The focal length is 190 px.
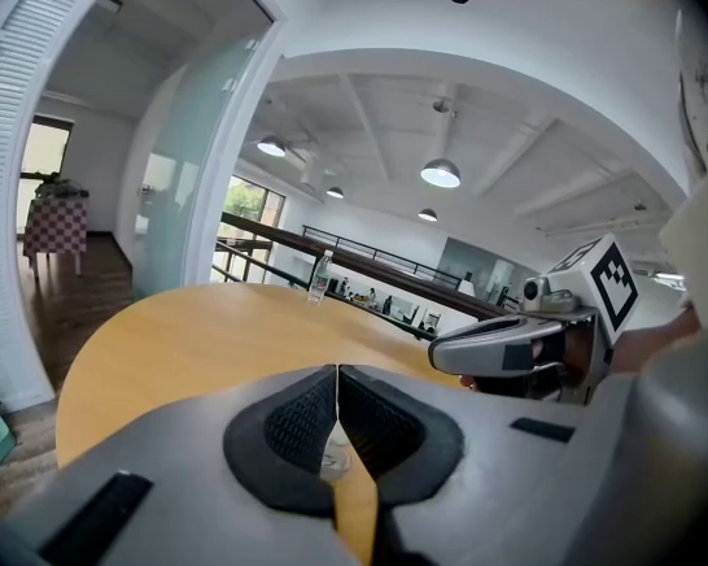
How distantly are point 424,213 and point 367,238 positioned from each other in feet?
6.431

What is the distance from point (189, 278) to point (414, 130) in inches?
169.85

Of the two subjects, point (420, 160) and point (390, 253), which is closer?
point (420, 160)

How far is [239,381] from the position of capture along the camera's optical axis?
317 mm

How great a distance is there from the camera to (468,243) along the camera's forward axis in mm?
5574

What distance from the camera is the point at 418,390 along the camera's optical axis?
0.241 feet

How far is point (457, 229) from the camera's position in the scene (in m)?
5.511

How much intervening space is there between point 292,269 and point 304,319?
579.6 centimetres

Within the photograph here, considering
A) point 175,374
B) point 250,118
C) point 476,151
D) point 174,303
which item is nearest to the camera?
point 175,374

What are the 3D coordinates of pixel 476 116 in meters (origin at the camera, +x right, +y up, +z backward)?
(2.081, 2.664, -2.310)

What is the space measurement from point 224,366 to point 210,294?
13.62 inches

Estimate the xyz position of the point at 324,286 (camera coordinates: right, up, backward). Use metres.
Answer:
(-0.123, -0.015, -0.821)

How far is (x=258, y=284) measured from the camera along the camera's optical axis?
792mm

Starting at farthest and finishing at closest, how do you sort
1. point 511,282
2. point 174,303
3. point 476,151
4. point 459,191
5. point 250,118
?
point 511,282
point 459,191
point 476,151
point 250,118
point 174,303

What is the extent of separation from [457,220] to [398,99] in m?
3.980

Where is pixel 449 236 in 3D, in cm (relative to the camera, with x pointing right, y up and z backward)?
(298.6, 139.7, -573.5)

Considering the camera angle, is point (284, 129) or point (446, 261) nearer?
point (284, 129)

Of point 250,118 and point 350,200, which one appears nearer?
point 250,118

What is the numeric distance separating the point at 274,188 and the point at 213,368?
5935 mm

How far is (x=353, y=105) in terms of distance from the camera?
275.2 cm

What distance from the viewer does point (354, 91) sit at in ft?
7.511

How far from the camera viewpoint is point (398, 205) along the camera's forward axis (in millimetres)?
5690

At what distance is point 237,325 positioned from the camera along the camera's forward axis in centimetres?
47.6
